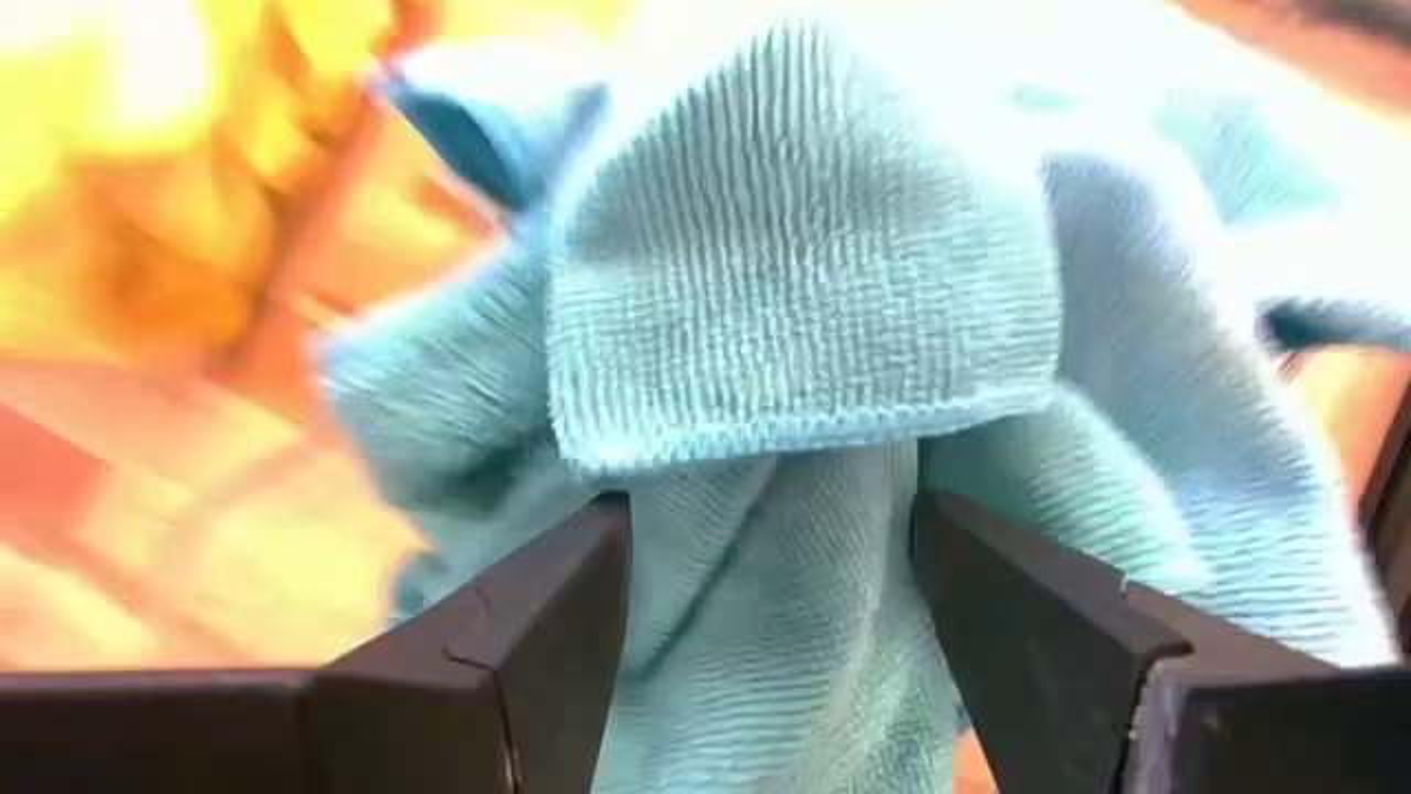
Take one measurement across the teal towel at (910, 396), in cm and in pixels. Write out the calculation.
Actual span ≈ 14.0 cm
Edge pixels: (334, 396), (1290, 396)
Span in pixels = 1290 − 334 = 956 px
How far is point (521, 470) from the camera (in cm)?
12.0
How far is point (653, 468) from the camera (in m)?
0.100
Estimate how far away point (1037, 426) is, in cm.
9.8
